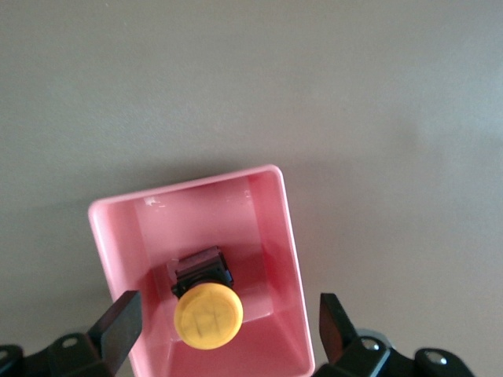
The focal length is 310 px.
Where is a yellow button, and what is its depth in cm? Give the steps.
Position in the image: (208, 312)
Edge pixels: (174, 316), (242, 316)
Size in pixels = 242 - 174 = 68 px
Physical size ≈ 3.8 cm
Depth = focal length · physical size / size in pixels = 310 · 3.8 / 68 = 17.3 cm
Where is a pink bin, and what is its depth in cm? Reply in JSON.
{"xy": [145, 229], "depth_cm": 23.6}
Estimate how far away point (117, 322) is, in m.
0.122
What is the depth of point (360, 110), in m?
0.260
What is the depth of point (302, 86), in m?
0.247
